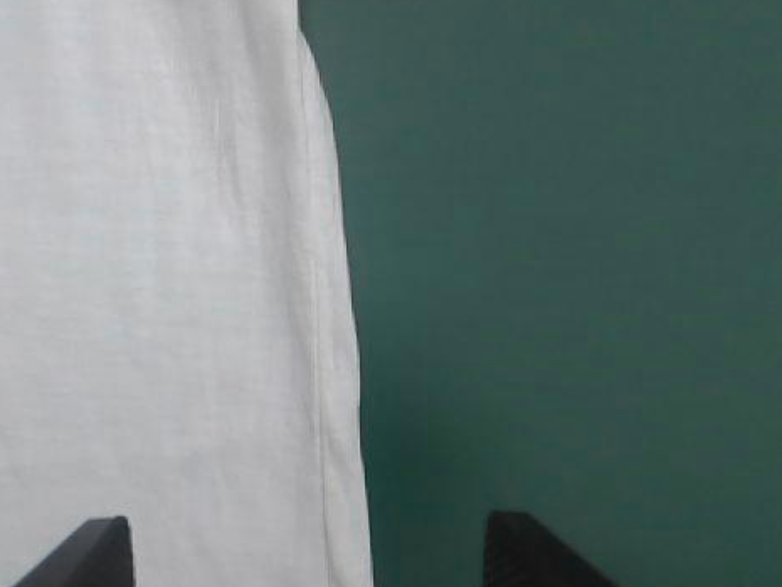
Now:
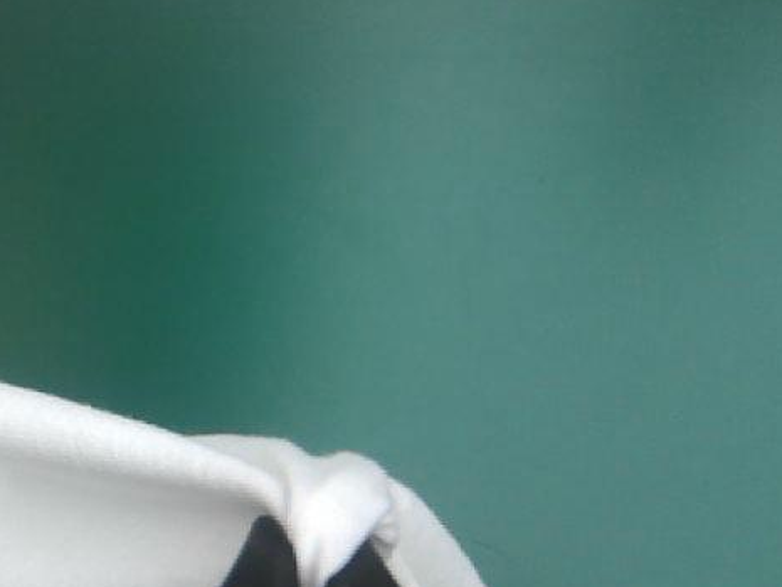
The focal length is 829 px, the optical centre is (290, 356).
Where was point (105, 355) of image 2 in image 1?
out of view
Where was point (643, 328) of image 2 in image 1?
out of view
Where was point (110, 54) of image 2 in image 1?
out of view
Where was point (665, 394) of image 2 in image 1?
out of view
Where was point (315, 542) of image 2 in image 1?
moved
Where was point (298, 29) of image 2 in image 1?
out of view
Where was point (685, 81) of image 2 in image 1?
out of view
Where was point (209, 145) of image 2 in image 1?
out of view
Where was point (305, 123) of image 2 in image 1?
out of view
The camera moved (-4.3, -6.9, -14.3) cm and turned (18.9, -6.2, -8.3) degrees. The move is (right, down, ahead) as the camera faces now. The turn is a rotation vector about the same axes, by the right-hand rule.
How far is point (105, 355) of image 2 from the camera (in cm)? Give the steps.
Same point in image 1: out of view, so can't triangulate
Estimated depth ≈ 48.4 cm
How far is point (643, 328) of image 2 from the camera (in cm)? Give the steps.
Same point in image 1: out of view, so can't triangulate
Estimated depth ≈ 44.5 cm
